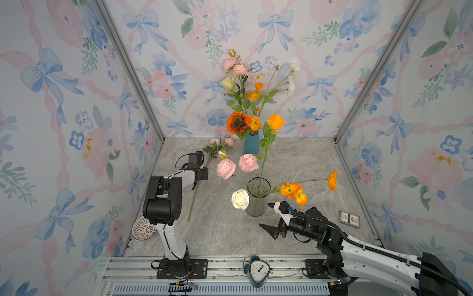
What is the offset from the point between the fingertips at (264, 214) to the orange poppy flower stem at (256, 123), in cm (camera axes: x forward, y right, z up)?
-0.3, -3.2, 36.3
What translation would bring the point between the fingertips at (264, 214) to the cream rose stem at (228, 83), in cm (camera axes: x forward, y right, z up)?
10.5, -15.1, 56.9
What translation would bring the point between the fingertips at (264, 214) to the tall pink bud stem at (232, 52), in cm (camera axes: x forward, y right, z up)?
7.8, -13.2, 69.5
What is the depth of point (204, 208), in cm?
92.8
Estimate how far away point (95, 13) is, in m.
0.700
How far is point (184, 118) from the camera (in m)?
1.153
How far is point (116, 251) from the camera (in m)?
0.818
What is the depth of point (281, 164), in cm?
110.9
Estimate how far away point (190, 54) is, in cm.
86.1
